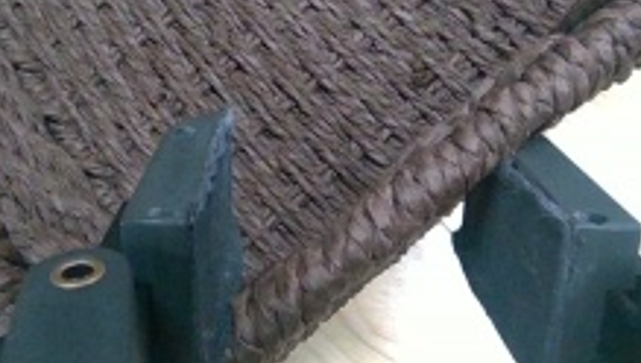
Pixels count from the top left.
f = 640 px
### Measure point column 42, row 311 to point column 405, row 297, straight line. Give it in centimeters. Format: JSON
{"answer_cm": 15.0}

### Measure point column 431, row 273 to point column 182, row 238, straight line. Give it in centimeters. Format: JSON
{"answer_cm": 14.3}

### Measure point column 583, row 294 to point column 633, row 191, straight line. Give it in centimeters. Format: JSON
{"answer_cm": 14.8}

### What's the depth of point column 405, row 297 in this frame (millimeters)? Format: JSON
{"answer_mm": 202}

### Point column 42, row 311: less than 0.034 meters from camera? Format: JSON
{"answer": false}

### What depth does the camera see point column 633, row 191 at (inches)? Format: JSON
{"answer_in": 8.1}

